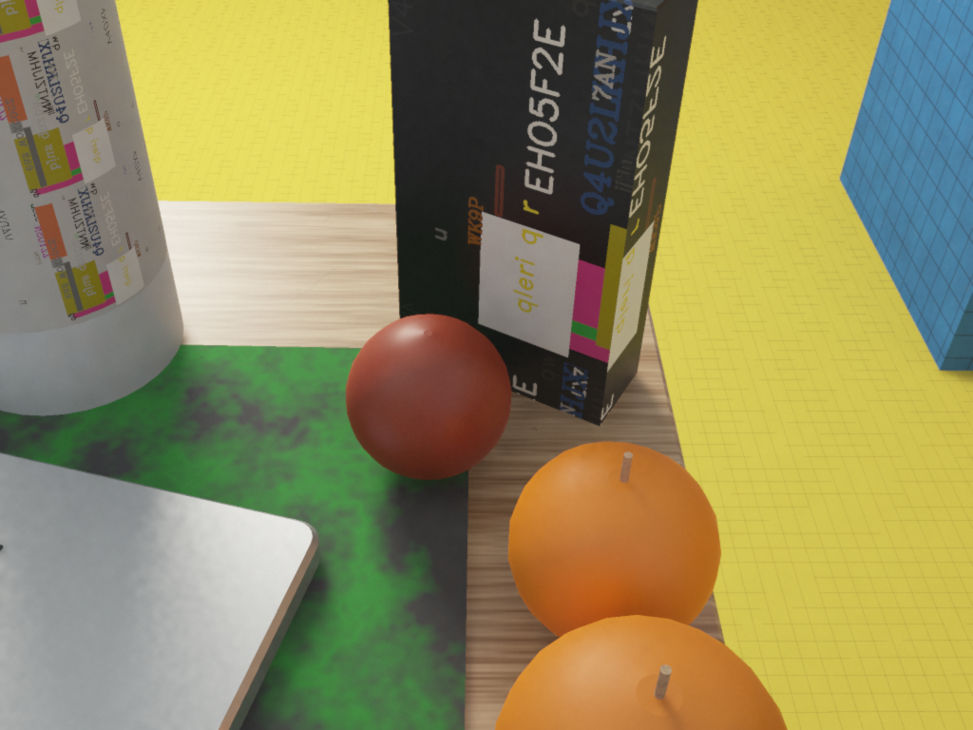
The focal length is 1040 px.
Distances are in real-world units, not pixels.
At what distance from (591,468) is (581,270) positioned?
0.083 meters

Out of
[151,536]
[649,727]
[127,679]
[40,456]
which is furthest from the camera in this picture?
[40,456]

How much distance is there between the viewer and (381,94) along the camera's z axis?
2.257 m

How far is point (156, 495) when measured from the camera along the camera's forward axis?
346 millimetres

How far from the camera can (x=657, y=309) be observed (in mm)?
1716

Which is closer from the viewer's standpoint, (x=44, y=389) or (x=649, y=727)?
(x=649, y=727)

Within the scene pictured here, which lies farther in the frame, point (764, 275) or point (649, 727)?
point (764, 275)

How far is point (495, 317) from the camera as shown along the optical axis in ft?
1.281

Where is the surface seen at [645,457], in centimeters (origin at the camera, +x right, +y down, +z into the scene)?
(4.7, 2.7, 30.6)

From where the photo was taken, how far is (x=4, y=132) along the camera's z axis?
1.037ft

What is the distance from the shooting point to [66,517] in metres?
0.338

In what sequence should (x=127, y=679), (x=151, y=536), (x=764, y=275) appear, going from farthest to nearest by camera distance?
(x=764, y=275) > (x=151, y=536) > (x=127, y=679)

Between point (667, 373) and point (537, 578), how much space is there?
4.357 ft

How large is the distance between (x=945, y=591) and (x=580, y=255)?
44.86 inches

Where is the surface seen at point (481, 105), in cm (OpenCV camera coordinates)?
(-0.2, -8.4, 33.7)

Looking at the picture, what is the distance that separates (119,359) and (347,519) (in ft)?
0.359

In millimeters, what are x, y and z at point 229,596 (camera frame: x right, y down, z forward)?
(-78, 70, 317)

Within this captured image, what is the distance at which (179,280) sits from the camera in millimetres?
459

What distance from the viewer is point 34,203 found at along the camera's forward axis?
0.334 m

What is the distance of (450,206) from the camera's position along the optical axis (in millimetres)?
369

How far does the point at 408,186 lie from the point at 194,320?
123mm

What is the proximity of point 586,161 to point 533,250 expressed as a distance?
44mm
